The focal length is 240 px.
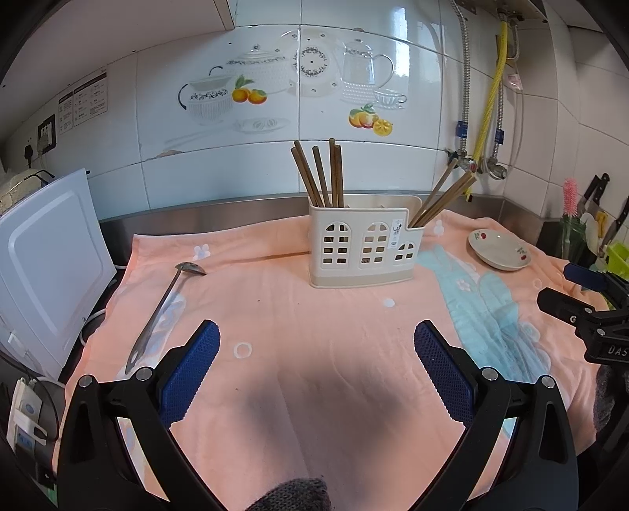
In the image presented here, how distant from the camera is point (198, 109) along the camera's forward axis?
35.0cm

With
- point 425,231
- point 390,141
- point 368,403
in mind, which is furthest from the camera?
point 425,231

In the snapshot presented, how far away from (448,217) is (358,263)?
330mm

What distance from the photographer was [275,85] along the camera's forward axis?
36.2 cm

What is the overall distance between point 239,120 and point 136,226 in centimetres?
31.1

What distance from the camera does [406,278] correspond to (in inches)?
16.74

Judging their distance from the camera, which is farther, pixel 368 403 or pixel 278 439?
pixel 368 403

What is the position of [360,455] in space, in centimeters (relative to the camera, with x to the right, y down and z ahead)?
(4.3, 19.8, 17.4)

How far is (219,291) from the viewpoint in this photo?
379mm

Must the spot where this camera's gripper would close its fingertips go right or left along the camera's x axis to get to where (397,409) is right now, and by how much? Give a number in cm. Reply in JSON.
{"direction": "right", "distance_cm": 9.0}

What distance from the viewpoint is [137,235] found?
0.409 metres

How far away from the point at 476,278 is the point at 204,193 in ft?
1.924

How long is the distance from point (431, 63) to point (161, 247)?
2.353 ft

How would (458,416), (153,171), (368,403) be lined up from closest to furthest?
(458,416)
(368,403)
(153,171)

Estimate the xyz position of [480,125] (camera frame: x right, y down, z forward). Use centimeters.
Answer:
(43.1, -33.9, 46.2)

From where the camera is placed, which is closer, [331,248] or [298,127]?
[331,248]

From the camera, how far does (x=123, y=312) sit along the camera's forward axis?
11.60 inches

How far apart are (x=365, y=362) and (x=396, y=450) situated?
122mm

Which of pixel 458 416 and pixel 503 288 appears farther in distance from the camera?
pixel 503 288

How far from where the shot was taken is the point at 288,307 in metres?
0.361

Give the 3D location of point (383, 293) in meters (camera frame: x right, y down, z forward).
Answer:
(0.113, 0.066, 0.396)

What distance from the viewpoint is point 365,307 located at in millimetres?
364

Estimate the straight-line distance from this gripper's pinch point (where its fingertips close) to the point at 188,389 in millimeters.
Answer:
78

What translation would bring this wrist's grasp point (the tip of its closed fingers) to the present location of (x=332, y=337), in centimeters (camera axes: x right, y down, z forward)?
(2.2, 7.7, 18.2)

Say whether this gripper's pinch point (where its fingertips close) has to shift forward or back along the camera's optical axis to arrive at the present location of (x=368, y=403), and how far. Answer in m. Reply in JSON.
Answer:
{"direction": "forward", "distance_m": 0.096}

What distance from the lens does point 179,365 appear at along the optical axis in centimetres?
7.3

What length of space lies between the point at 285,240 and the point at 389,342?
271 millimetres
